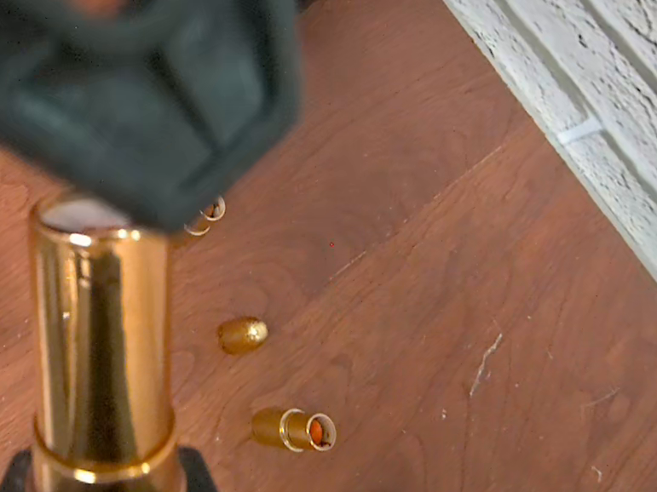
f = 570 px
**What's the camera depth reading for the surface at (652, 118)? Tell me briefly.**
It's about 546mm away.

**What's the range from the camera to the surface at (519, 180)? Tell me briefly.**
530mm or so.

**The surface at (523, 105) — depth? Tell me briefly.**
The camera is 584mm from the surface at (523, 105).

**Depth of the surface at (360, 411) from the viewer? Tell me briefly.**
I'd say 405mm.

**What is the distance between the camera and the surface at (582, 111)? Tell me briefly.**
Looks like 572mm.

